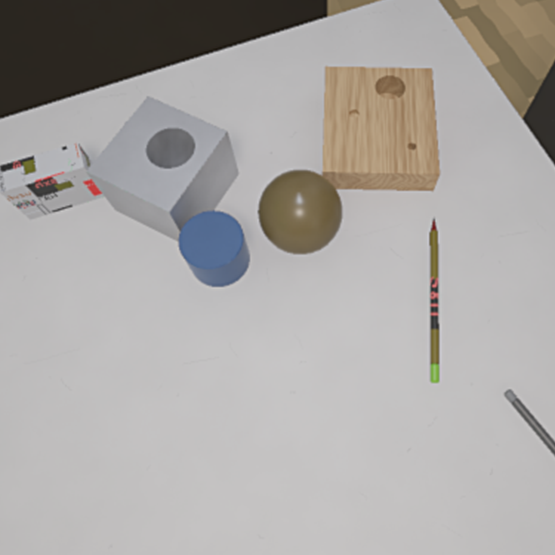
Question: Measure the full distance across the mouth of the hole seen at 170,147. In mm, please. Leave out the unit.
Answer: 38

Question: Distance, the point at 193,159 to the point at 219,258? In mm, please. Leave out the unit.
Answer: 79

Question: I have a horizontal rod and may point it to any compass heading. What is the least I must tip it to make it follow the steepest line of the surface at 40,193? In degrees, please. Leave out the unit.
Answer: 90

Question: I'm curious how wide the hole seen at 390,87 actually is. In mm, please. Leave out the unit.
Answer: 27

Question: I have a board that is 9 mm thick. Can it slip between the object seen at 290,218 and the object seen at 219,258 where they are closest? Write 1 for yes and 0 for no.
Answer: 1

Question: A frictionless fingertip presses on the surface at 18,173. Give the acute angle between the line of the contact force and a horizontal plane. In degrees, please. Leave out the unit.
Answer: 90

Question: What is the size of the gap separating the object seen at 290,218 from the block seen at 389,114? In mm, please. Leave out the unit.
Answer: 12

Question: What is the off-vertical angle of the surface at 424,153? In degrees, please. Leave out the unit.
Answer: 89

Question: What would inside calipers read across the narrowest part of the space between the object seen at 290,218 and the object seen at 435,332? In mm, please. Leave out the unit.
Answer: 78

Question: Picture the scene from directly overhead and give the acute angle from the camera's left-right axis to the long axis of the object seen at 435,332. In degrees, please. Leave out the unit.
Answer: 84

